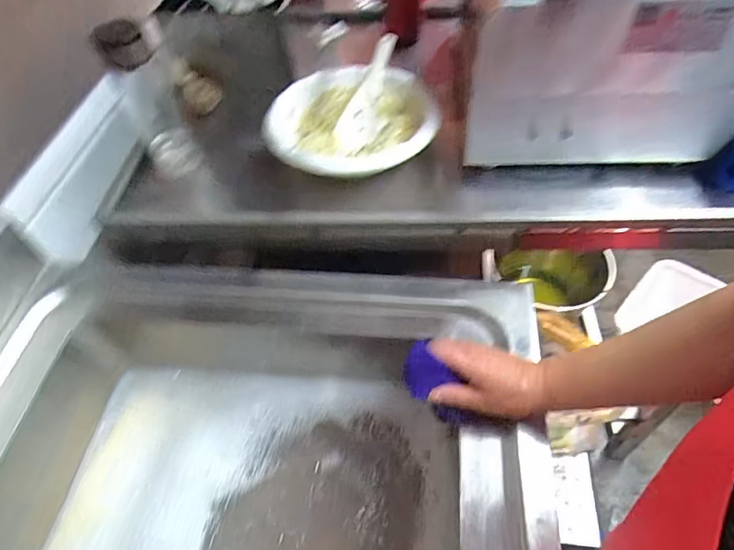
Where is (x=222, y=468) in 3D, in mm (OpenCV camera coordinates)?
(-197, 263, 669)

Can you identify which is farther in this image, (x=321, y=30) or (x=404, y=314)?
(x=321, y=30)

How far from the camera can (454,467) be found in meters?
0.636

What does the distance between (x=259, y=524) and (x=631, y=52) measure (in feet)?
2.307

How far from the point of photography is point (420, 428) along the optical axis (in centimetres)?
66.3

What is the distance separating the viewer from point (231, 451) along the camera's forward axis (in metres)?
0.680

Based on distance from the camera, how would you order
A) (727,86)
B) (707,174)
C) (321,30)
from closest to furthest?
(727,86) < (707,174) < (321,30)

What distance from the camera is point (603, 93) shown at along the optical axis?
0.569 meters

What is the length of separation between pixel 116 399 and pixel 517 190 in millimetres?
670

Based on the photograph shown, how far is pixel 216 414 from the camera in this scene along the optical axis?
701 millimetres

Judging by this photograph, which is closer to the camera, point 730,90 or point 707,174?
point 730,90

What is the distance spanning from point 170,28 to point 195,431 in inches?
24.61

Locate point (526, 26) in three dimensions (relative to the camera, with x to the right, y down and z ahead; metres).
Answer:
(0.177, -0.275, 0.544)

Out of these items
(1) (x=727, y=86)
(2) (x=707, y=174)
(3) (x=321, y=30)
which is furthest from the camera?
(3) (x=321, y=30)

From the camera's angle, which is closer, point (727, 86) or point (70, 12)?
point (727, 86)

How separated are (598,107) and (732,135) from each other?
0.183 m

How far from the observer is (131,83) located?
24.82 inches

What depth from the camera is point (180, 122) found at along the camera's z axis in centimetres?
70.3

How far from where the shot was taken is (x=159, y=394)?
732mm

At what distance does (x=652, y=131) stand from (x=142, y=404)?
2.606 ft

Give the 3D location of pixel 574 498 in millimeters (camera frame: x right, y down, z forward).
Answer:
(497, 534, 1175)

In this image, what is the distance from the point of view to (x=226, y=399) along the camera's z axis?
27.84 inches

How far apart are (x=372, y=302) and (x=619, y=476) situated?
0.969m
